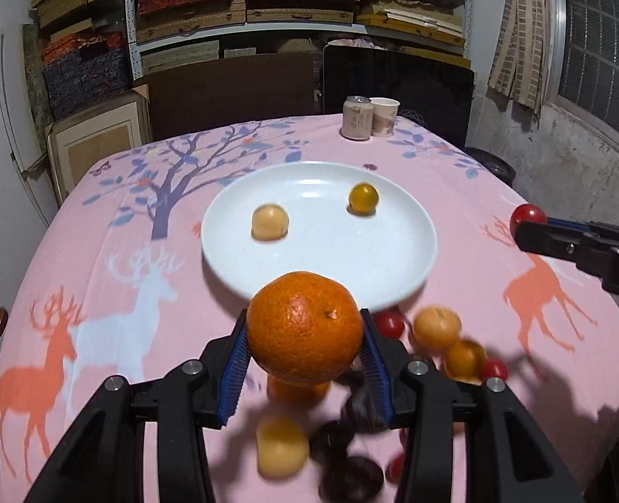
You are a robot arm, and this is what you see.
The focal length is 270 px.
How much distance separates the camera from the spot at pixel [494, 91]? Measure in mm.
1179
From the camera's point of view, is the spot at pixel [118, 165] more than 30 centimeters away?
yes
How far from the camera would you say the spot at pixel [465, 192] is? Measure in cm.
40.6
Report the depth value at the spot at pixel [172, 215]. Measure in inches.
13.5
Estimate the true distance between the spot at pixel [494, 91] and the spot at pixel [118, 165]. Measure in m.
1.910
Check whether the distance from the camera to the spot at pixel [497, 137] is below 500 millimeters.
no
